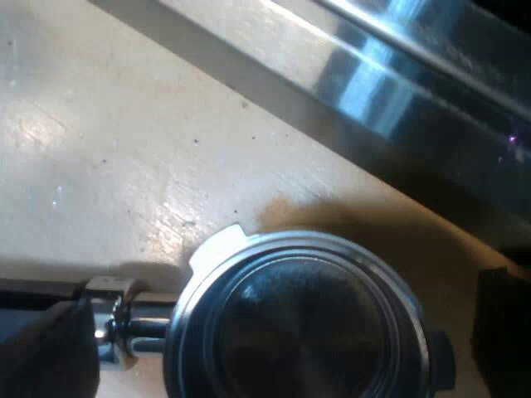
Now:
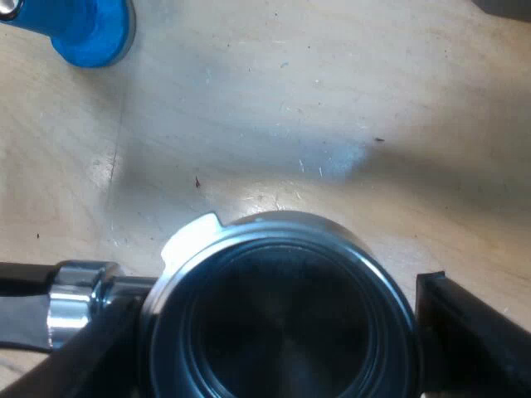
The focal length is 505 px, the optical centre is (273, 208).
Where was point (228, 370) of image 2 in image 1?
moved
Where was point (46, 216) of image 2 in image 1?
out of view
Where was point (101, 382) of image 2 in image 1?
on the gripper
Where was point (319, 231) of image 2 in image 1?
moved
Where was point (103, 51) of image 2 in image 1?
out of view
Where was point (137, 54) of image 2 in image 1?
out of view
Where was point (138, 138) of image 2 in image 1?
out of view
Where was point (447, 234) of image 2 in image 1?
out of view
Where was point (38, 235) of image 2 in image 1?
out of view
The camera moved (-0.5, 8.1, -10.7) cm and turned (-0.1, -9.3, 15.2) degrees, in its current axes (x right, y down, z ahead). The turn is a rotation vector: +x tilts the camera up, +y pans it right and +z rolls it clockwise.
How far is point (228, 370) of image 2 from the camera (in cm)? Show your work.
Match in image 1: it moved, so can't triangulate
Depth by eye ≈ 12.1 cm
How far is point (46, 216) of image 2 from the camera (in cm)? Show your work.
Match in image 1: out of view, so can't triangulate
Depth by eye ≈ 31.8 cm
